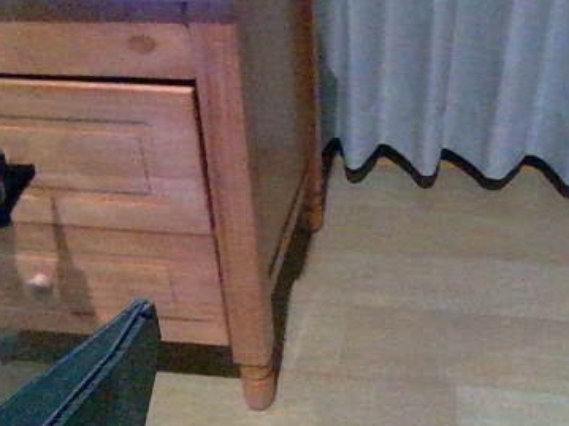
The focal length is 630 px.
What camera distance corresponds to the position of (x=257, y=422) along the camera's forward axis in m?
0.729

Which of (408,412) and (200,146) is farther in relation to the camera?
(408,412)

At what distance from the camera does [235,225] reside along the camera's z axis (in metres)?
0.559

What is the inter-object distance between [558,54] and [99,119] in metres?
0.737

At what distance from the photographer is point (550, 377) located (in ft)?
2.435

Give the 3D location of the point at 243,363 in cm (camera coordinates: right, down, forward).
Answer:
(-4.0, 15.1, 65.2)

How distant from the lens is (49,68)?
504 millimetres

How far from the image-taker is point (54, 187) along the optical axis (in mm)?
569

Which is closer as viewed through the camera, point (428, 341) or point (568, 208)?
point (428, 341)

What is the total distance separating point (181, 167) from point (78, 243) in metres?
0.140

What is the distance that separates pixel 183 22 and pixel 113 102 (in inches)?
3.67

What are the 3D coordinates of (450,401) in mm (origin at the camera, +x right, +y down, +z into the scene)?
(195, 220, 728)

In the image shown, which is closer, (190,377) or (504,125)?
(190,377)

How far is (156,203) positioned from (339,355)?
0.354 metres

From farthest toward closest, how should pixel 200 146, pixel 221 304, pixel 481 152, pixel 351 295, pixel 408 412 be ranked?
pixel 481 152 → pixel 351 295 → pixel 408 412 → pixel 221 304 → pixel 200 146

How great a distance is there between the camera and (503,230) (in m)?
0.983

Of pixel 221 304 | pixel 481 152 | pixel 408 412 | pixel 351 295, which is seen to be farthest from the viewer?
pixel 481 152

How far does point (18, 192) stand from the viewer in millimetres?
463

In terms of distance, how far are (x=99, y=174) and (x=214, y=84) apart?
139 millimetres

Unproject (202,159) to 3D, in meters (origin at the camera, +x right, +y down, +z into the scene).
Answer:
(-0.066, -0.045, 0.529)

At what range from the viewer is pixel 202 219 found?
560mm

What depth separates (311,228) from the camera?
101.2 centimetres

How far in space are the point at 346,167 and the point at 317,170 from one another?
0.213m
